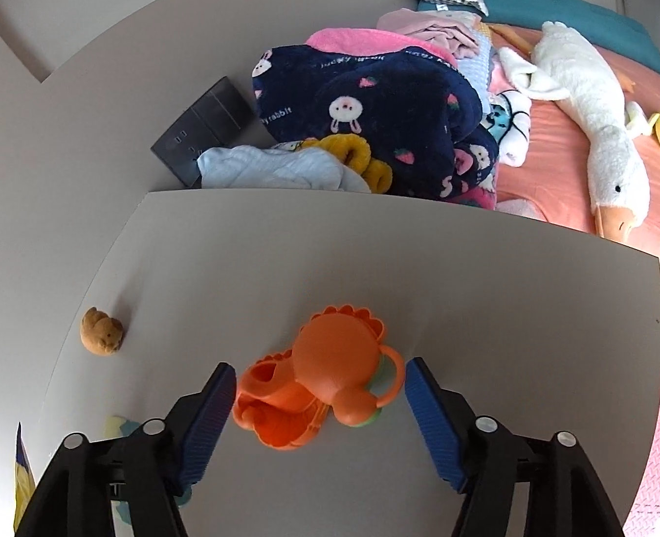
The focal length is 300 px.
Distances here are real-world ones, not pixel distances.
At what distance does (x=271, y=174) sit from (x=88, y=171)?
8.83 inches

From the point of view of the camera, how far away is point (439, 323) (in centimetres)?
12.6

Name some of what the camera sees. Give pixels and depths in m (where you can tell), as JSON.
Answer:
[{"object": "navy blanket", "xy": [367, 106], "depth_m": 0.297}, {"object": "orange toy", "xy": [319, 386], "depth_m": 0.105}, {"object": "bed", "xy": [563, 155]}, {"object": "small brown bear", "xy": [101, 332], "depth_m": 0.184}, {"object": "white goose plush", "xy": [583, 106]}]

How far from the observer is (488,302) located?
122mm

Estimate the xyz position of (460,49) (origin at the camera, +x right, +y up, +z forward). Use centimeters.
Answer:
(26.3, 44.2, 44.1)

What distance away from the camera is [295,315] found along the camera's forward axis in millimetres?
154

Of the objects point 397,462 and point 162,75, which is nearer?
point 397,462

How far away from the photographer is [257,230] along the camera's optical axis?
0.20m

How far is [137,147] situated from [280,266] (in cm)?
29.1

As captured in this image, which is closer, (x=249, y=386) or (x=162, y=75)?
(x=249, y=386)

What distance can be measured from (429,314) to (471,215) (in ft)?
0.20

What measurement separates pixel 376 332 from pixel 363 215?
82 mm

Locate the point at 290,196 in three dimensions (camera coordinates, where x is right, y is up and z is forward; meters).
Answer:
(-0.027, 0.051, 0.206)

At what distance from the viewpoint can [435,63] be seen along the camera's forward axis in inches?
11.05

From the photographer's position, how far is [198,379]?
155 millimetres

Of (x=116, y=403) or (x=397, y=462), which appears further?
(x=116, y=403)

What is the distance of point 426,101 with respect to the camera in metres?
0.27

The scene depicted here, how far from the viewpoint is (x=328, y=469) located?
108 mm
